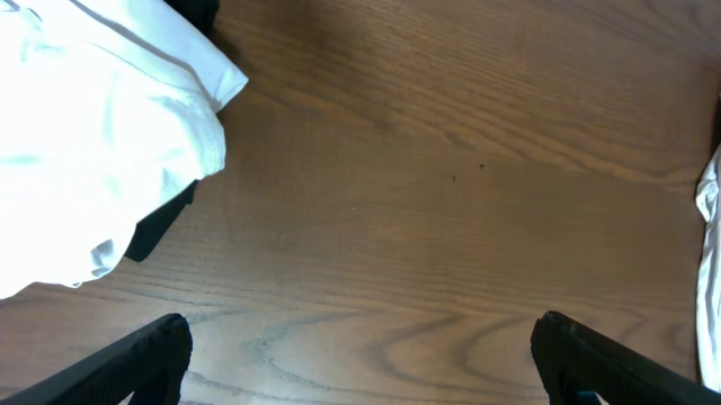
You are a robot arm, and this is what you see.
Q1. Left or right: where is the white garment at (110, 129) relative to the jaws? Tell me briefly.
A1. Looks like left.

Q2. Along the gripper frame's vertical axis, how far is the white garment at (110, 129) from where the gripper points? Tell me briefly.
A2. Should be 17 mm up.

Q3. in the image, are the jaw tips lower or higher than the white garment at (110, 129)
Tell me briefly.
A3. In the image, the jaw tips appear lower than the white garment at (110, 129).

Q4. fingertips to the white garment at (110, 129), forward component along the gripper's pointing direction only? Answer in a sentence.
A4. The white garment at (110, 129) is 139 mm ahead.

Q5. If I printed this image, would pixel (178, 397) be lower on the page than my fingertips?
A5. Yes.

